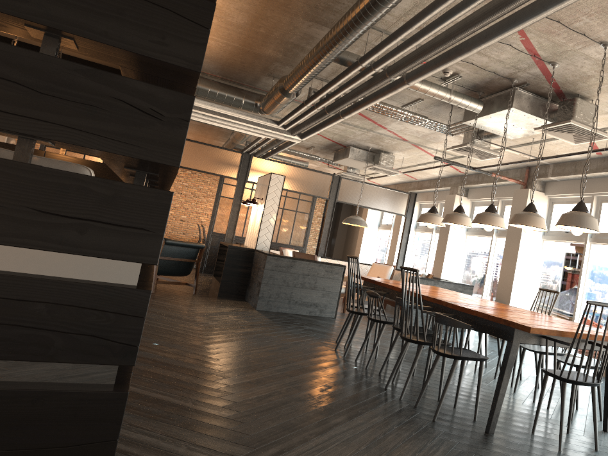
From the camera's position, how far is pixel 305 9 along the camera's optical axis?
496 cm

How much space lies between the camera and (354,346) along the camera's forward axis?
6.28m

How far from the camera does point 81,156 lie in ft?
42.0

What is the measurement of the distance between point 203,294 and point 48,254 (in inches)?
282

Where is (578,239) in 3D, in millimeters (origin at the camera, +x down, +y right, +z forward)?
(192, 4317, 7841)

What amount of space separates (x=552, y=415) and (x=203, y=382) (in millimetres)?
2724

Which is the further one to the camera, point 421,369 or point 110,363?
point 421,369

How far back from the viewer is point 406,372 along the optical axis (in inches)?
205

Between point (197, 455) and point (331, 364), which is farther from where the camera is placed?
point (331, 364)

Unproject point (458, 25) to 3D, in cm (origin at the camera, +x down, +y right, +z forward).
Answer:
(-141, 102, 357)

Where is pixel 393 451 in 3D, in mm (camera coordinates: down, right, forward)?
(1281, 500, 3063)

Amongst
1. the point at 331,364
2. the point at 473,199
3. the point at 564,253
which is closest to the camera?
the point at 331,364

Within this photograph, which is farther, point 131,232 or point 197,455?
point 197,455

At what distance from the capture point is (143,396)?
12.3 ft

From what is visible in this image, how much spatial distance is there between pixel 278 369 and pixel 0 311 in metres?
2.83

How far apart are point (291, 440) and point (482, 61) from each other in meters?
3.72

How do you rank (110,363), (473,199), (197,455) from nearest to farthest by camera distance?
(110,363) < (197,455) < (473,199)

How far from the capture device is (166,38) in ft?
7.64

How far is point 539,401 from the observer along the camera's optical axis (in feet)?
11.8

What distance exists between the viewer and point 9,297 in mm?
2246

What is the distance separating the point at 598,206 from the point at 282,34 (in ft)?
17.4

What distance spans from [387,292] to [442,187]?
7.14m

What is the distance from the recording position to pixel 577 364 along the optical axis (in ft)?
13.2
